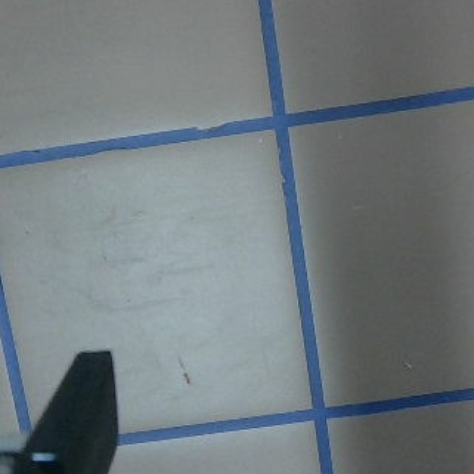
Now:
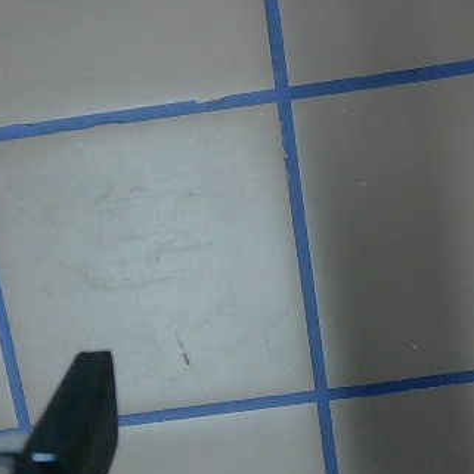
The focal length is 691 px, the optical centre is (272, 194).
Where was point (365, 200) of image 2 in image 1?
[360, 223]
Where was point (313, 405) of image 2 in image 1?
[311, 423]
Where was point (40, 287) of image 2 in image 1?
[45, 308]
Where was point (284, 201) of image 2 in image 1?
[282, 224]
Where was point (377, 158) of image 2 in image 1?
[371, 183]
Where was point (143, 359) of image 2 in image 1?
[145, 378]
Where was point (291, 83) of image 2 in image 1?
[288, 110]
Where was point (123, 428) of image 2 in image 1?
[125, 445]
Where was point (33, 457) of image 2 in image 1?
on the gripper
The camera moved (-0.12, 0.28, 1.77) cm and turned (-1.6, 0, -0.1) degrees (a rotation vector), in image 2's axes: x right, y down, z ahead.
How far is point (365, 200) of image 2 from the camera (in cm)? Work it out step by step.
In image 1: (360, 223)
Lens distortion: small
Without the rotation = (360, 223) rotated by (1.6, 0, 0.1) degrees = (360, 204)
Shift in x = 360 - 365 = -5 px, too small to triangulate
Estimated depth ≈ 51.3 cm
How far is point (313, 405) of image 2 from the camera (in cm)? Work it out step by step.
In image 1: (311, 423)
Lens distortion: small
Without the rotation = (311, 423) rotated by (1.6, 0, 0.1) degrees = (310, 402)
Shift in x = 310 - 313 = -3 px, too small to triangulate
Estimated depth ≈ 54.4 cm
